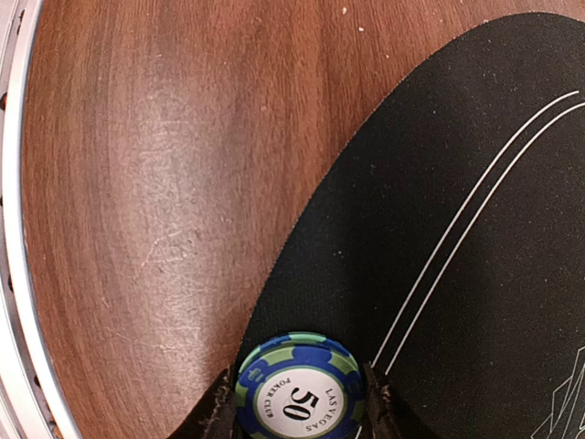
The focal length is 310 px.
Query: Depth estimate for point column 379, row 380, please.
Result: 3.1 inches
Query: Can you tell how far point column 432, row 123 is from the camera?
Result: 3.8 inches
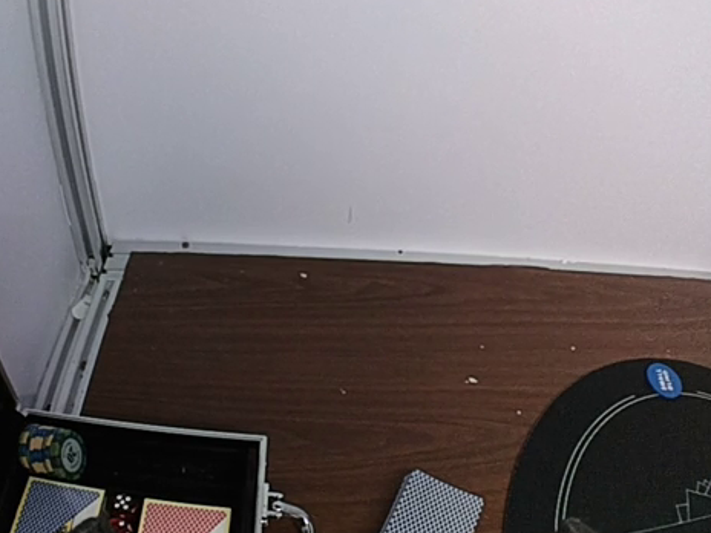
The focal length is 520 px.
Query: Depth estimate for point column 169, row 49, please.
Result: 18.0 inches
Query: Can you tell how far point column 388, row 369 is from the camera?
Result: 18.9 inches
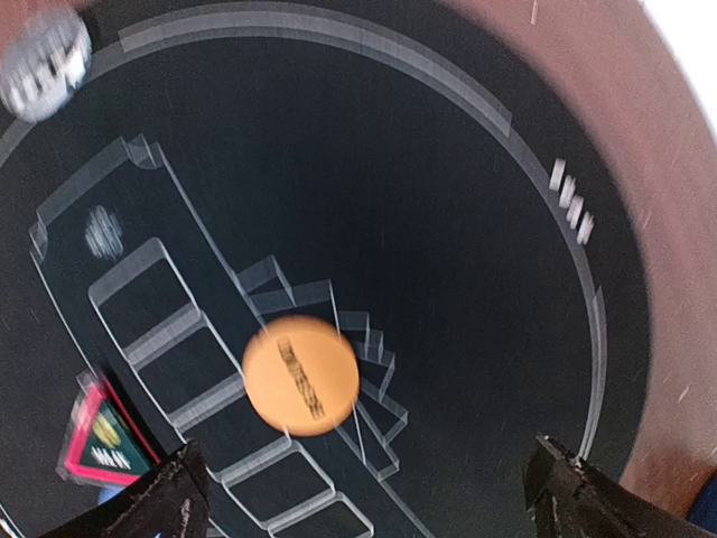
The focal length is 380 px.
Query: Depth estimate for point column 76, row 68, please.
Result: 5.4 inches
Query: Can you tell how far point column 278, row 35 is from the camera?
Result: 6.2 inches
